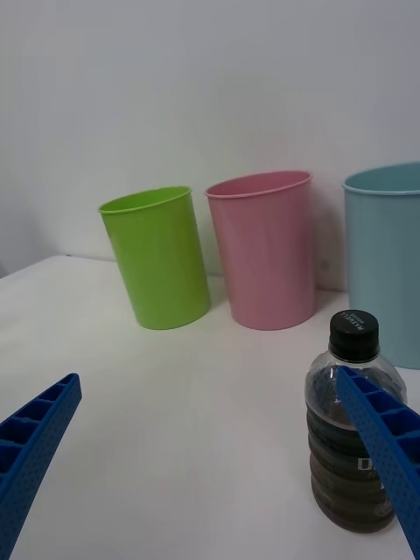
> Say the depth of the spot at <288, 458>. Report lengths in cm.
34.1
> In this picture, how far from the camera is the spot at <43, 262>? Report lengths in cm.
114.1
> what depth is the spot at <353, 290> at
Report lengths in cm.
44.5
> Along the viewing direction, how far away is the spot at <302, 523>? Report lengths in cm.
28.4
